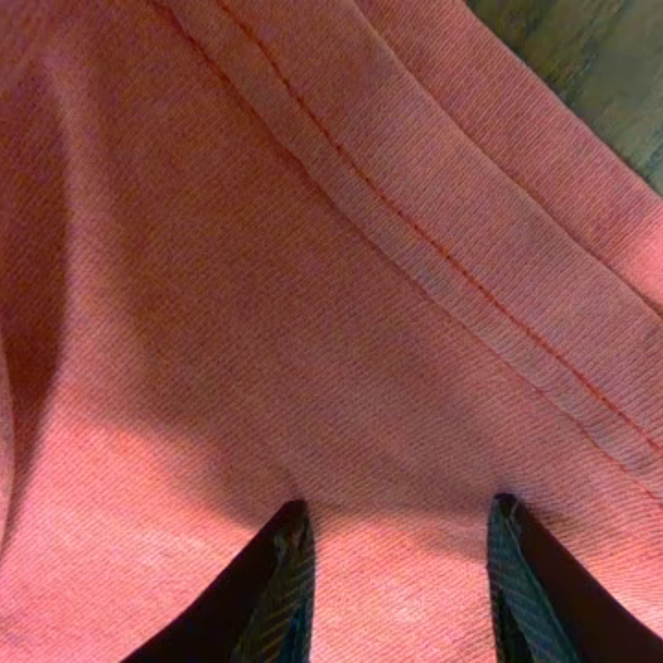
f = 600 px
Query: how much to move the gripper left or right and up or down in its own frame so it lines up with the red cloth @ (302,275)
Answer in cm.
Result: left: 1.4 cm / up: 4.3 cm
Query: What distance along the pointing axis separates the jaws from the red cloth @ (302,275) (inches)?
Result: 0.3 in
